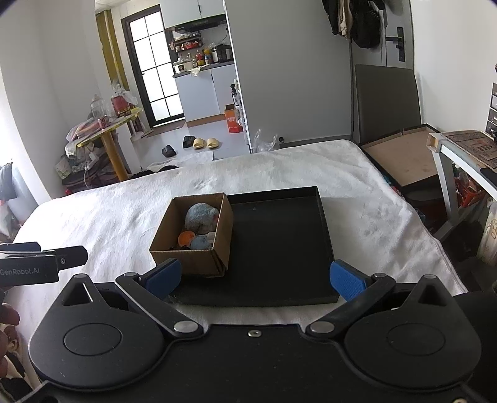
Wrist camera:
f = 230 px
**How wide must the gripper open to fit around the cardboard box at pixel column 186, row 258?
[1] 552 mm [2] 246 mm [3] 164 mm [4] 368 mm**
3

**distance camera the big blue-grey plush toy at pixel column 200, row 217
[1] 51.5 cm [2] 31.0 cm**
1

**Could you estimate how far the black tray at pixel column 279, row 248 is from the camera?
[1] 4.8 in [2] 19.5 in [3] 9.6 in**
2

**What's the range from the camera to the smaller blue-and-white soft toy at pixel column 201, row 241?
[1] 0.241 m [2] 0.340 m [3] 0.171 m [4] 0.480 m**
4

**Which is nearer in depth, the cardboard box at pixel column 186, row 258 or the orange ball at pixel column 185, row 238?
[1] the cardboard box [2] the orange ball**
1

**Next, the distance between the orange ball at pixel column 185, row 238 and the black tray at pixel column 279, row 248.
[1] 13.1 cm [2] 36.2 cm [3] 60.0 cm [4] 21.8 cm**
4

